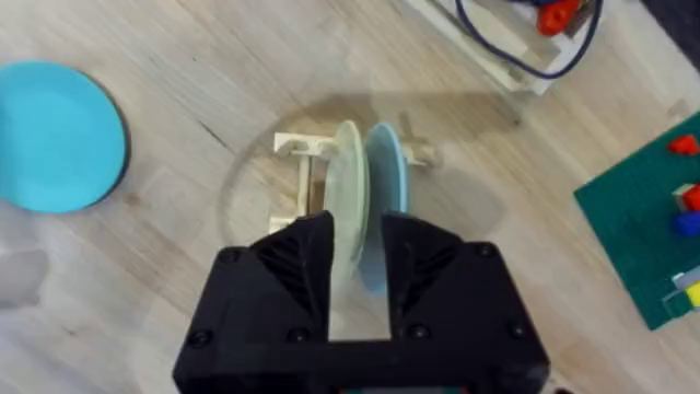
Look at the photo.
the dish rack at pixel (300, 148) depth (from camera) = 30.9 centimetres.
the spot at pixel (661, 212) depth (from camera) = 35.2 centimetres.
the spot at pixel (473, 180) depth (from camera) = 33.9 centimetres.
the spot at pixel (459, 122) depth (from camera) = 33.0 centimetres.
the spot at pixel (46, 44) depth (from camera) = 29.8 centimetres.
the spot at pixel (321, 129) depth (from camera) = 32.3 centimetres.
